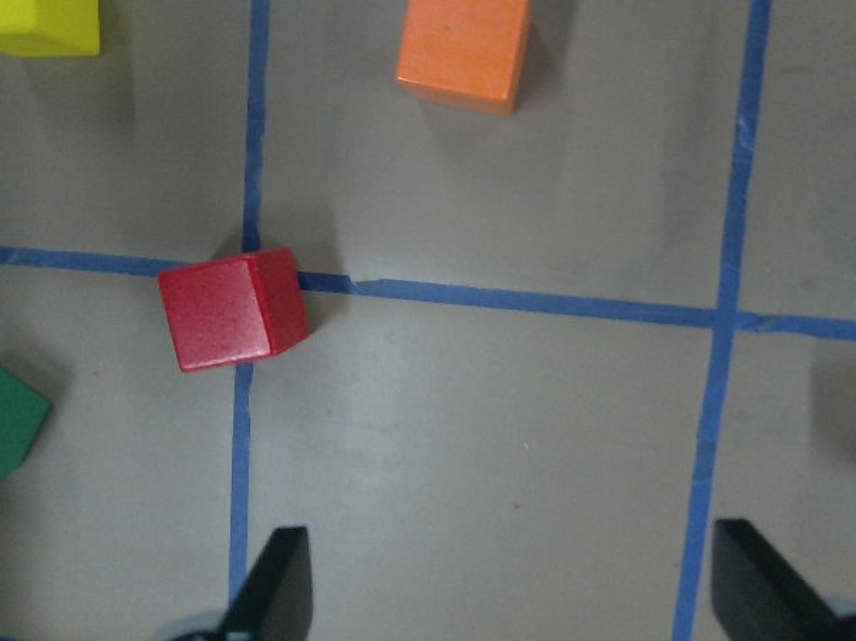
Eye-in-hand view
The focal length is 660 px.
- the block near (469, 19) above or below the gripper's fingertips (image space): above
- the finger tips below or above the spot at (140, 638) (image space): above
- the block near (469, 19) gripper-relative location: left: 7mm, up: 161mm, forward: 134mm
